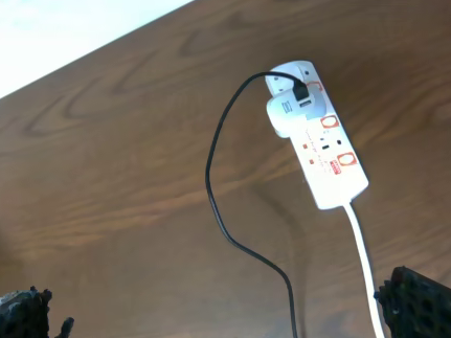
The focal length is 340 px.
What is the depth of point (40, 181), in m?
0.596
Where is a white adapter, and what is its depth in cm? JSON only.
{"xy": [305, 118], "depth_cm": 40.9}
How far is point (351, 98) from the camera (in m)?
0.456
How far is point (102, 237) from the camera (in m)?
0.526
